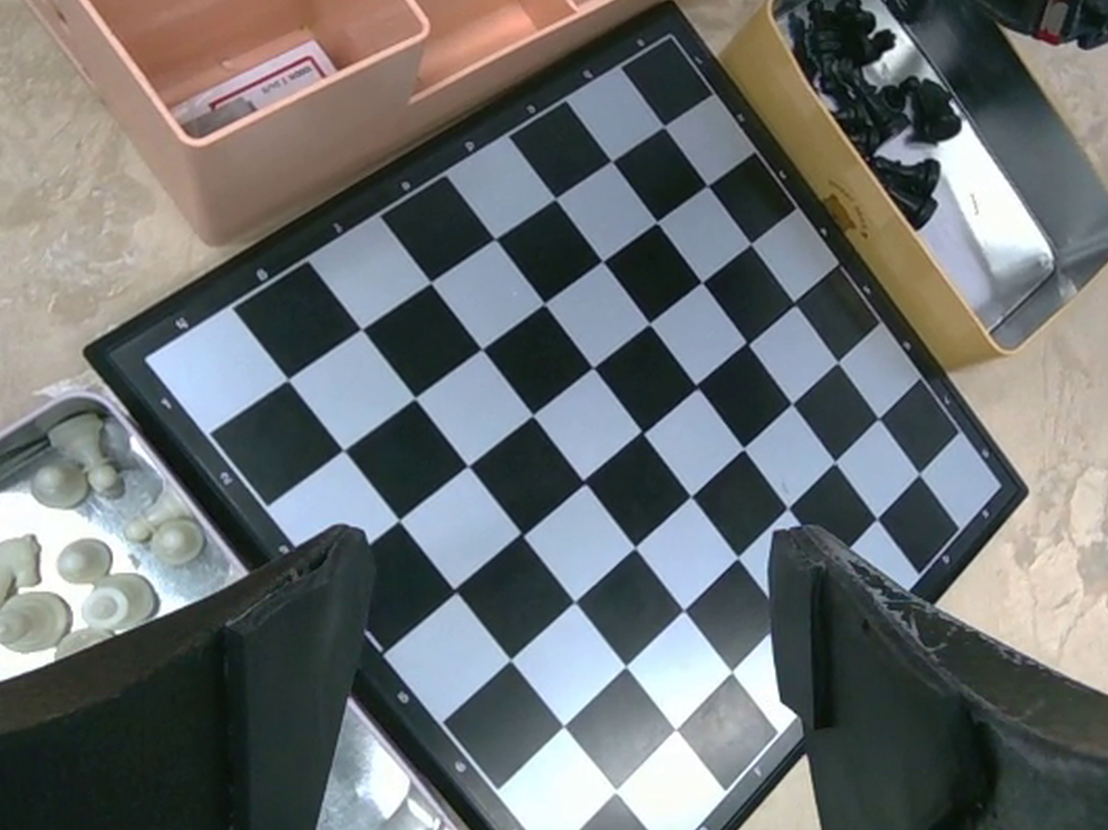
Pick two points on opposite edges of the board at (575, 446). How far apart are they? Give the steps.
True size ≈ 27.7 cm
Opposite edges: (377, 174), (795, 749)
Size in pixels = √((795 − 377)² + (749 − 174)²) = 711 px
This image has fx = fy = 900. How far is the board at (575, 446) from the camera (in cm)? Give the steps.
Depth = focal length × true size / size in pixels = 900 × 27.7 / 711 = 35.1 cm
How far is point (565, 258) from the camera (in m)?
0.360
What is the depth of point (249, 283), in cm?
31.5
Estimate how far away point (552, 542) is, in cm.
33.8
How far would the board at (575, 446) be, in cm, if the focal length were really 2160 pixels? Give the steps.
Depth = focal length × true size / size in pixels = 2160 × 27.7 / 711 = 84.2 cm
